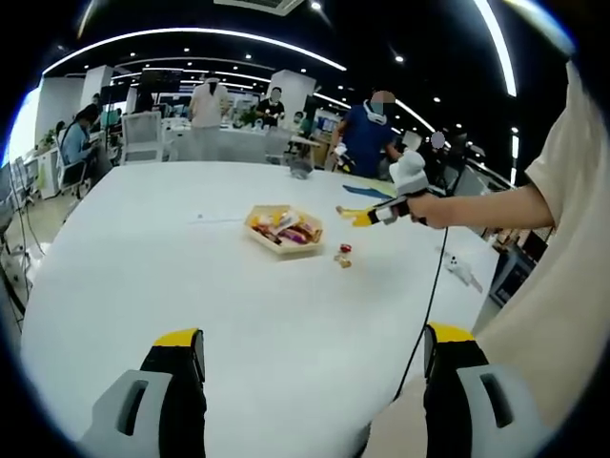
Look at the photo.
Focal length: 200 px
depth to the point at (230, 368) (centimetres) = 20.8
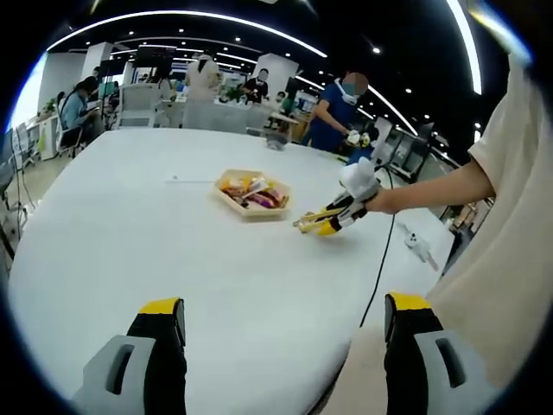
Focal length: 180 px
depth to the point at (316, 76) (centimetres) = 478.9
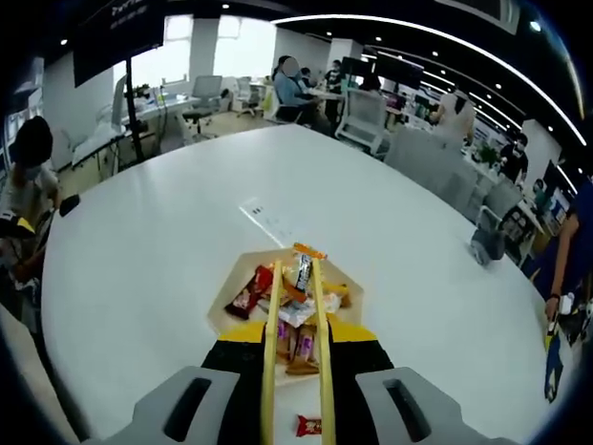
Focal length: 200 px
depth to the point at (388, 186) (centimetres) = 61.0
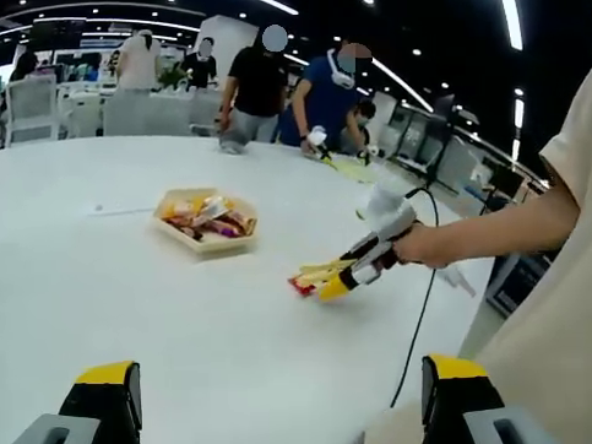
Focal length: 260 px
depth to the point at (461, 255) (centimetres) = 30.1
